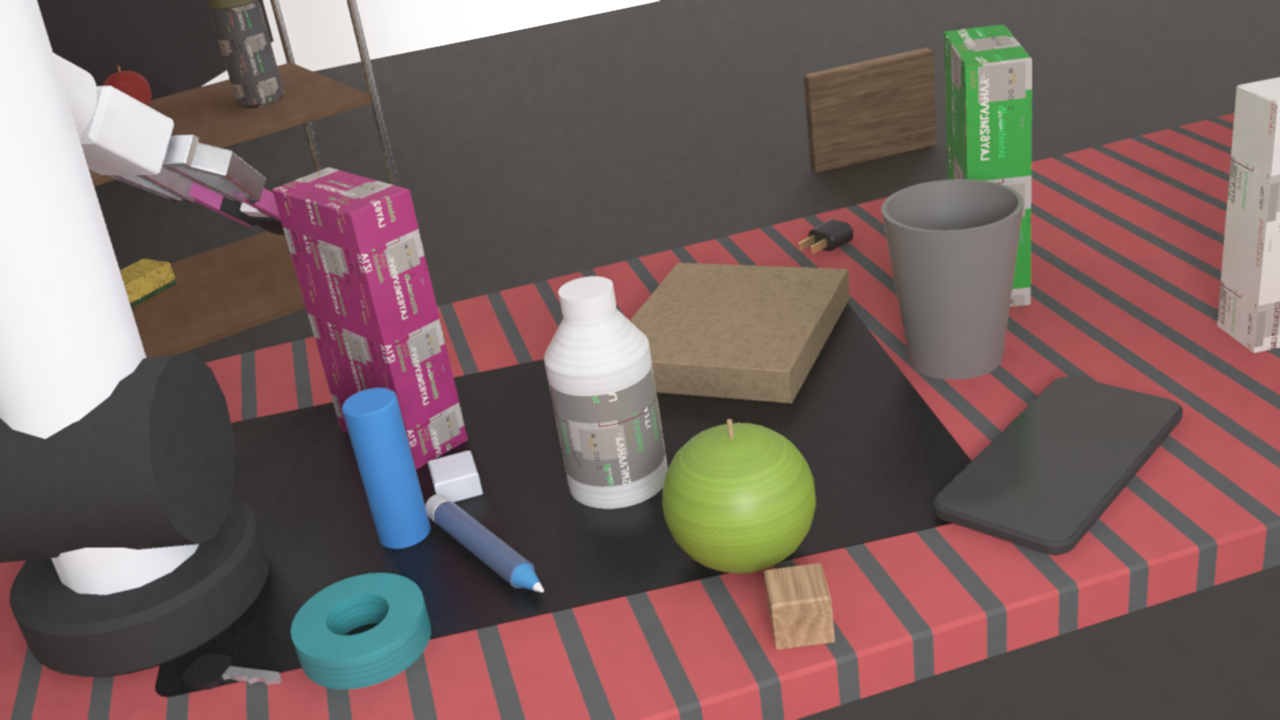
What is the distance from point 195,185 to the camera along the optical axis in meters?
0.920

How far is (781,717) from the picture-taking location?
23.79 inches

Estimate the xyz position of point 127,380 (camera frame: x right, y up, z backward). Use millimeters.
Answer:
(-253, -10, -635)

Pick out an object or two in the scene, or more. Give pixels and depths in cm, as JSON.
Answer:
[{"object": "phone", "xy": [1058, 464], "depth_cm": 69.8}]

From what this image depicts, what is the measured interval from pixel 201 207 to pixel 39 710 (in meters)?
3.245

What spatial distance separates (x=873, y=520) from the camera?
2.263 ft

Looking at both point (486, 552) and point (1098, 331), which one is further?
point (1098, 331)

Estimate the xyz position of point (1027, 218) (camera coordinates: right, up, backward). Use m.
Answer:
(0.257, 0.094, -0.853)

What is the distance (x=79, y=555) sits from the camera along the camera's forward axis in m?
0.656

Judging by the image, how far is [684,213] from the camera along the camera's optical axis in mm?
3135

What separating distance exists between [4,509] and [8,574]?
0.156 meters

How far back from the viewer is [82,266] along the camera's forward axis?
612 millimetres

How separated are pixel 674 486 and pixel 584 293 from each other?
122 millimetres

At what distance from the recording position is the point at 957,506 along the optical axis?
677 mm

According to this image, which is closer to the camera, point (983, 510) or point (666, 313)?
point (983, 510)

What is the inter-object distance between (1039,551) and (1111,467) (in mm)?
78

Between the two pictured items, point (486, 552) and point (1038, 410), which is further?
point (1038, 410)

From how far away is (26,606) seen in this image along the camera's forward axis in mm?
666
